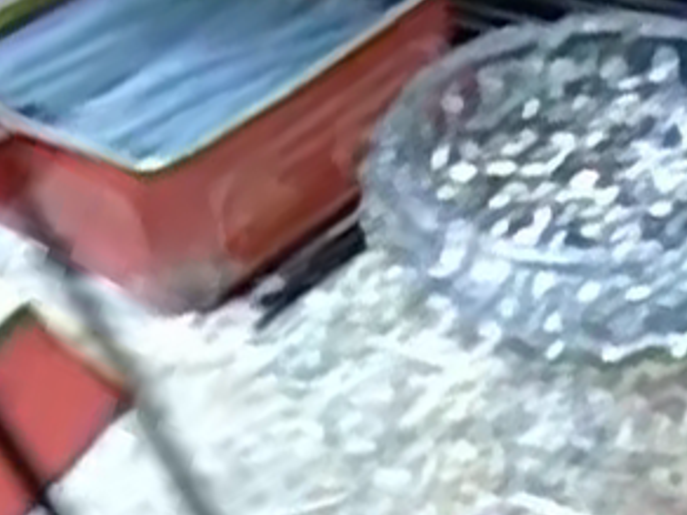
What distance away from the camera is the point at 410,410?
0.46 meters

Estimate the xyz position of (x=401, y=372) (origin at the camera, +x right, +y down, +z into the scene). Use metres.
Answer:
(0.015, 0.029, 0.470)

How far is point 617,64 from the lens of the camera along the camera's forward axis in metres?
0.53

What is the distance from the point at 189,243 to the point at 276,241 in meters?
0.03

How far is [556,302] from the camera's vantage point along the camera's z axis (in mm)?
450

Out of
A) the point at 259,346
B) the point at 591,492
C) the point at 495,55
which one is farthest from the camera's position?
the point at 495,55

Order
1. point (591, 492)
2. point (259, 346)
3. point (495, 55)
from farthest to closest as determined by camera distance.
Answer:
point (495, 55), point (259, 346), point (591, 492)

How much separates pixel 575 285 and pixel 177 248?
10.7cm

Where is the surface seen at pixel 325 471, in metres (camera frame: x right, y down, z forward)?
(-0.004, 0.051, 0.444)

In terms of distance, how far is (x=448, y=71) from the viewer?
527 millimetres

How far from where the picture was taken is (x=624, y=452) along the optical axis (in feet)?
1.43

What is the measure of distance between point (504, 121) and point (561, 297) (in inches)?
3.59

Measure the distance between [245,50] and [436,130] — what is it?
6.2cm

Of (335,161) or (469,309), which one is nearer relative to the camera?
(469,309)

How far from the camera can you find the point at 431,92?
20.42 inches

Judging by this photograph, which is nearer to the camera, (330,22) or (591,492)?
(591,492)

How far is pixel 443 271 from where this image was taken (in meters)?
0.46

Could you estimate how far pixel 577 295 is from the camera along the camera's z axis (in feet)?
1.47

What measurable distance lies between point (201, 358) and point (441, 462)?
0.08 meters

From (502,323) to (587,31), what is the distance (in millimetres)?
116

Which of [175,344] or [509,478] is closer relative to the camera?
[509,478]

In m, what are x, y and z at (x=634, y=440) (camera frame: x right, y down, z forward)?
(0.069, 0.044, 0.440)

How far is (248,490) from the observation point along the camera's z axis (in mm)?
443
